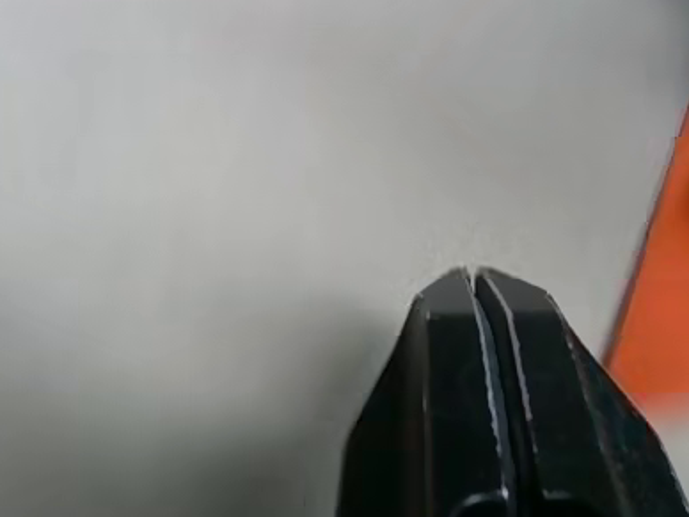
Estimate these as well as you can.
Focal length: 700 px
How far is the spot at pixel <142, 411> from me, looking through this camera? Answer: It's about 10.1 cm away.
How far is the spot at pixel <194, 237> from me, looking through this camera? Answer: It's about 11.9 cm away.
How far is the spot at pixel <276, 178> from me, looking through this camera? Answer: It's about 12.8 cm away.
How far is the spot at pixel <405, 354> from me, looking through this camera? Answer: It's about 7.4 cm away.
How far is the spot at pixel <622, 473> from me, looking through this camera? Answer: It's about 5.9 cm away.
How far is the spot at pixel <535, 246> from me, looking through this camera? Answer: It's about 12.5 cm away.
